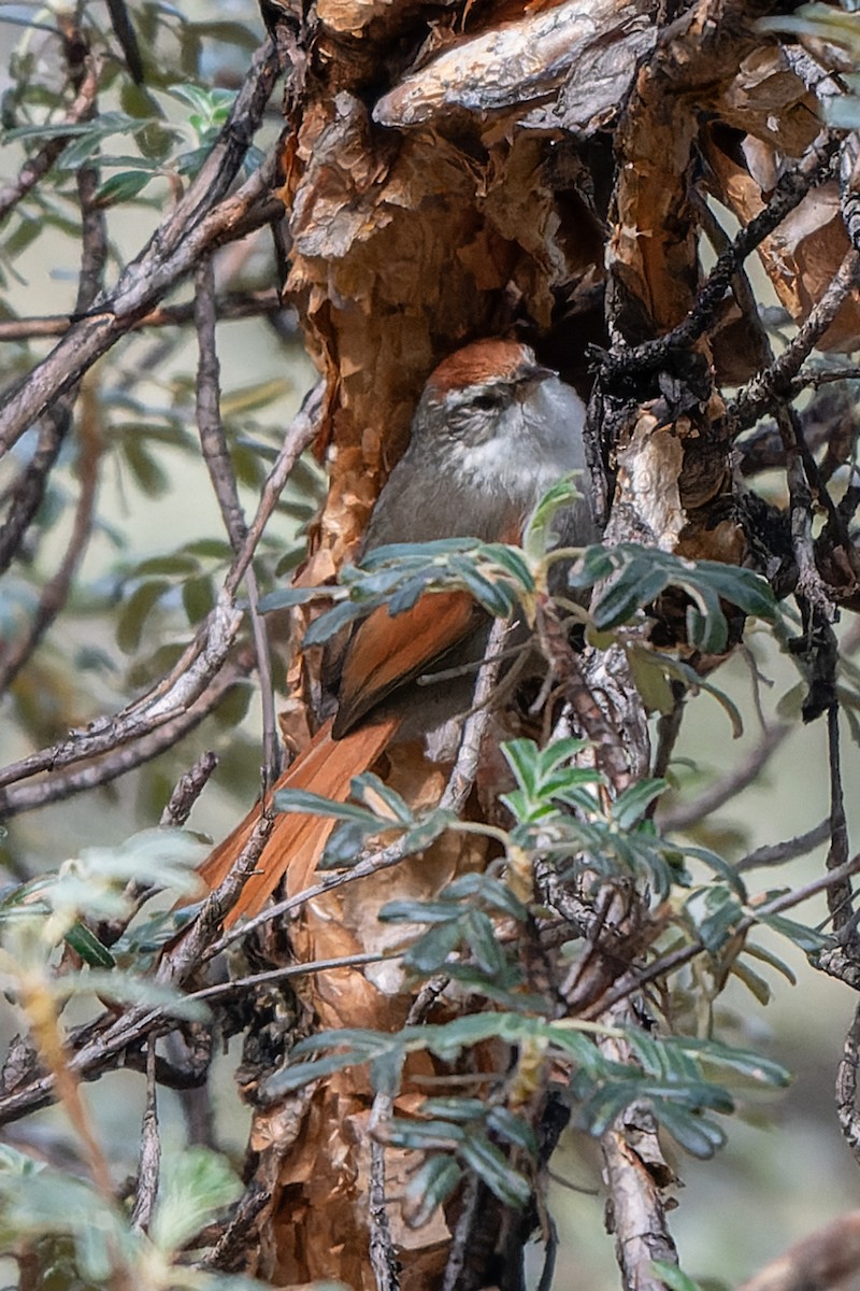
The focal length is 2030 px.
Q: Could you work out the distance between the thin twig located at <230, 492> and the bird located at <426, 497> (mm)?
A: That's roughly 49 mm.
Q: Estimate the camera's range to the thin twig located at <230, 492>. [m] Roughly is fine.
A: That's 0.47 m.
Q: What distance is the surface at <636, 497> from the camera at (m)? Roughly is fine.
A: Estimated at 0.35 m.
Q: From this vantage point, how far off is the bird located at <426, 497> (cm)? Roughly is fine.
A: The depth is 46 cm.
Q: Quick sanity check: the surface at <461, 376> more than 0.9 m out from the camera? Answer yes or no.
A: no
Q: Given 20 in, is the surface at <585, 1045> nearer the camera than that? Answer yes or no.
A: yes
